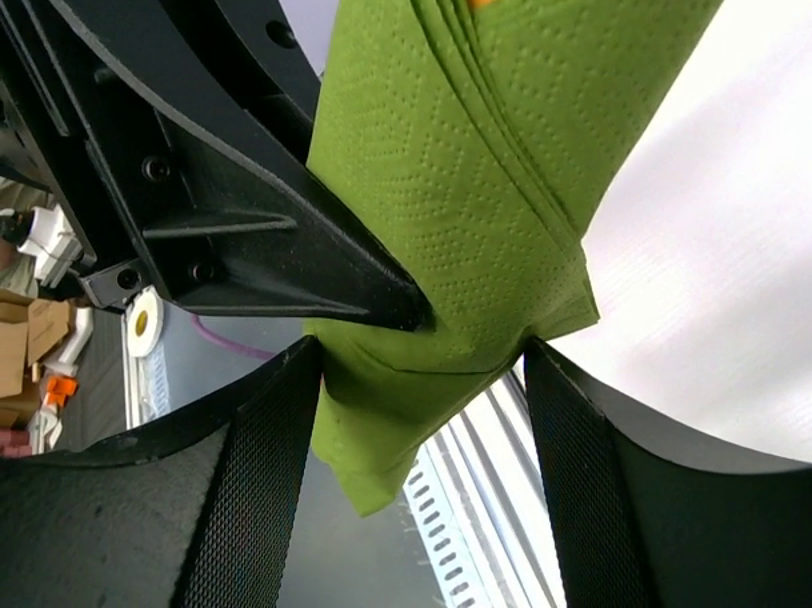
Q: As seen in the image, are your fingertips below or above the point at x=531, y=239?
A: Below
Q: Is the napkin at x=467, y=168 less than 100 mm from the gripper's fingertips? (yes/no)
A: Yes
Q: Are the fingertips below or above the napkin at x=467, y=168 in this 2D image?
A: Below
